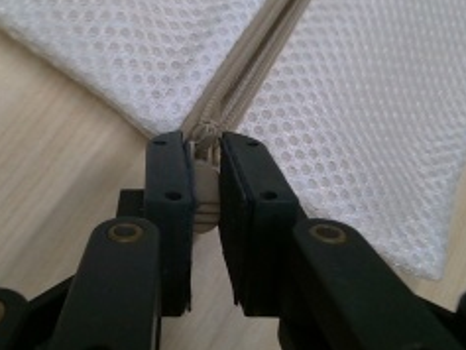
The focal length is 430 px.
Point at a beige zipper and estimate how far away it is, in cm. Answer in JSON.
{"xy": [217, 113], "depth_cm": 11.7}
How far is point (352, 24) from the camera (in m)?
0.150
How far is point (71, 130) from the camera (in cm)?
11.7
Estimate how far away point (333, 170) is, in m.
0.134
